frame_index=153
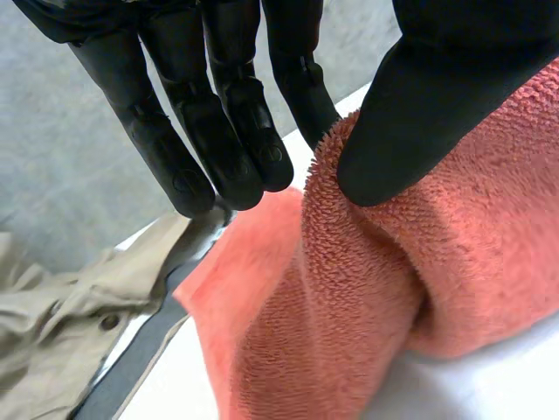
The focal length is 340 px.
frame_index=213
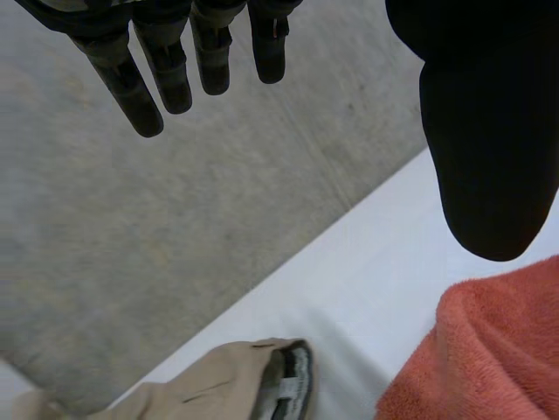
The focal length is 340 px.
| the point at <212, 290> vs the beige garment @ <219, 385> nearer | beige garment @ <219, 385> |
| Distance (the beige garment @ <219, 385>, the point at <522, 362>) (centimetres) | 27 |
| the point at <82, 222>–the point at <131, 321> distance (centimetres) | 17 |
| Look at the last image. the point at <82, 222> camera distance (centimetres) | 50 |
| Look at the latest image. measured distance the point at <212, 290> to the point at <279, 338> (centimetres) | 23 |
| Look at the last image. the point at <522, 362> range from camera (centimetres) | 24 |
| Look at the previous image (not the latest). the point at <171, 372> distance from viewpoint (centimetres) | 25 |
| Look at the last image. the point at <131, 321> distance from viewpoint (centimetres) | 54 |
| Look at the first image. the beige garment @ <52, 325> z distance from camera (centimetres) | 33 |
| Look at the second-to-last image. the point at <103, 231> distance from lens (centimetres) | 60 |
